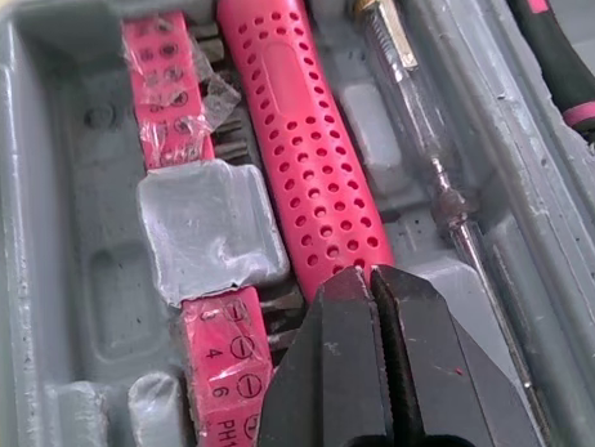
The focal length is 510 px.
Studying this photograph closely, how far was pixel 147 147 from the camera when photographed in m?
0.115

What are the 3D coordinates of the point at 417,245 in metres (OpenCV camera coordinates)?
(0.027, 0.005, 0.112)

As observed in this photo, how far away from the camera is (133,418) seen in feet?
0.314

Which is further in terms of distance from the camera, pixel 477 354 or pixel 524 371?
pixel 524 371

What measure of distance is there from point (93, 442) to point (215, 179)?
0.059 metres

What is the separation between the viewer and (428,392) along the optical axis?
0.061 metres

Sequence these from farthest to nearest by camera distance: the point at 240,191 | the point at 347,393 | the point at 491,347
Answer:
the point at 240,191
the point at 491,347
the point at 347,393

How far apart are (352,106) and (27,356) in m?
0.091

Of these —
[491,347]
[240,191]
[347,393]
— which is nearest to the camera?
[347,393]

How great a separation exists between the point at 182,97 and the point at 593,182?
0.095 m

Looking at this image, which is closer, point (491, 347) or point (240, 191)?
point (491, 347)

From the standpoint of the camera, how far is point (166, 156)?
11.4 centimetres

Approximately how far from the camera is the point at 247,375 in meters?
0.097

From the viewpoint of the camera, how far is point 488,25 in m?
0.121

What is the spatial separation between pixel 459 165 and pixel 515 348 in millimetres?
42

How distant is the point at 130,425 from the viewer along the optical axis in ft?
0.321

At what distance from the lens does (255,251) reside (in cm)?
11.1

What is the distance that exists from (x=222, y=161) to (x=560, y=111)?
0.265 feet

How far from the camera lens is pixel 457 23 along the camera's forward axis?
12.1cm

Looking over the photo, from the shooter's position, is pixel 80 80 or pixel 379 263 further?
pixel 80 80

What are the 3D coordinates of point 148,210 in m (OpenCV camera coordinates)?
(-0.032, -0.003, 0.109)

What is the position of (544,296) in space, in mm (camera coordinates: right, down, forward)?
(49, 15, 97)

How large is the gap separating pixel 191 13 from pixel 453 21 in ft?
0.221
